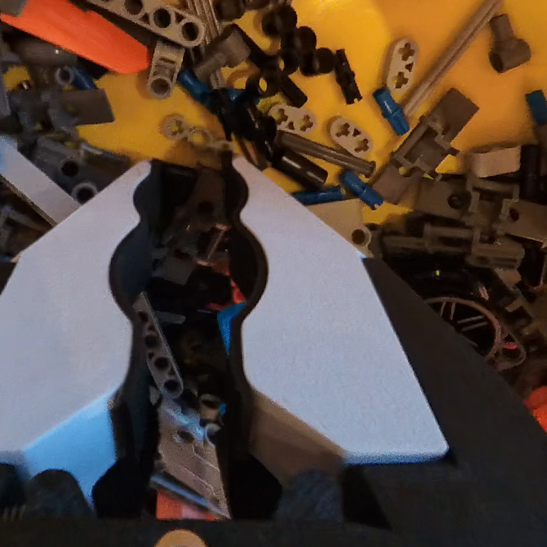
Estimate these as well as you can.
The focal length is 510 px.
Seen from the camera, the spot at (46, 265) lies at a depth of 89 mm.
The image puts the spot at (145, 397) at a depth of 84 mm.
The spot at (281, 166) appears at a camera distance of 152 mm.
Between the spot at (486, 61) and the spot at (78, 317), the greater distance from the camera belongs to the spot at (486, 61).
